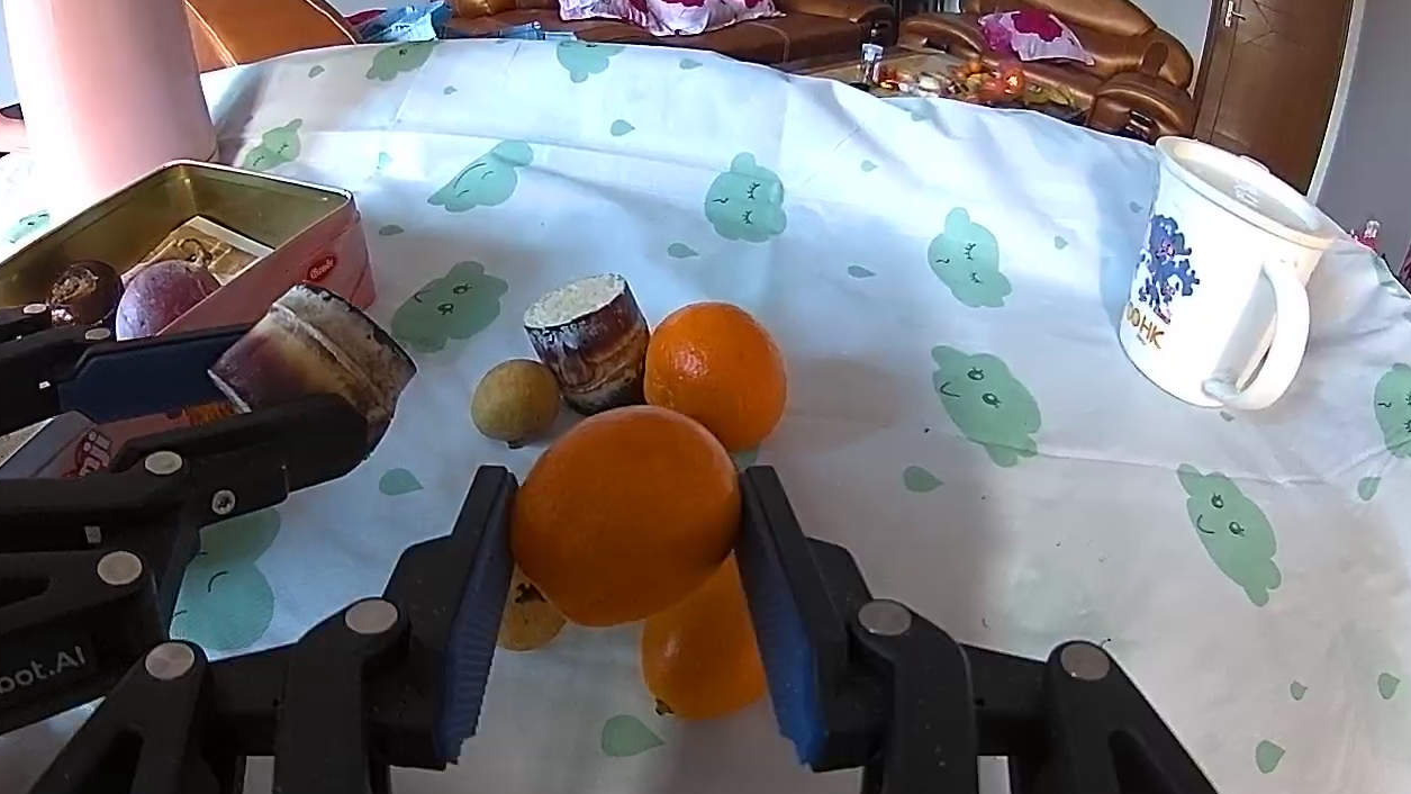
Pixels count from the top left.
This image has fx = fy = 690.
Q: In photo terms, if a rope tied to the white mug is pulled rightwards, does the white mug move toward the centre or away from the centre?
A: away from the centre
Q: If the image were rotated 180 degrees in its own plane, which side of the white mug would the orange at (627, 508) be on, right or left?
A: right
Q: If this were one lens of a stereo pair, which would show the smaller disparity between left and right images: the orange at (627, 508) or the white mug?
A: the white mug
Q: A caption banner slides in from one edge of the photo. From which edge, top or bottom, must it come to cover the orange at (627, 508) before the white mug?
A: bottom
